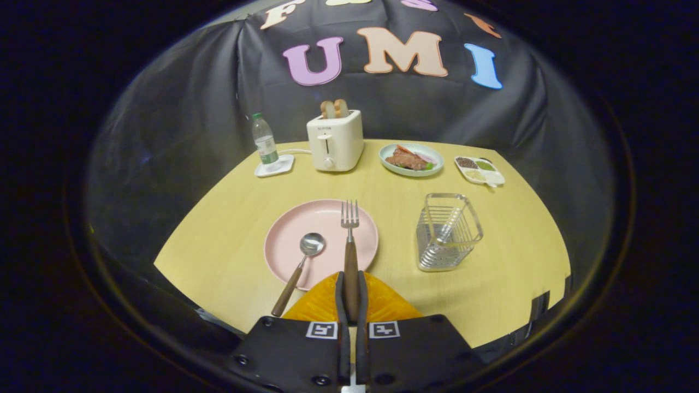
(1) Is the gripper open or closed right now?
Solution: The gripper is closed, holding a fork between its fingers.
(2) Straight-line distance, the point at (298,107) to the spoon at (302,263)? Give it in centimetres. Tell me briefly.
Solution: The estimated distance from the spoon at (302,263) to the point at (298,107) is 82.6 centimeters.
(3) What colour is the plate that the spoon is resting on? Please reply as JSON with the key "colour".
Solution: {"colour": "pink"}
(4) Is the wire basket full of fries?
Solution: No, there are no fries in the wire basket.
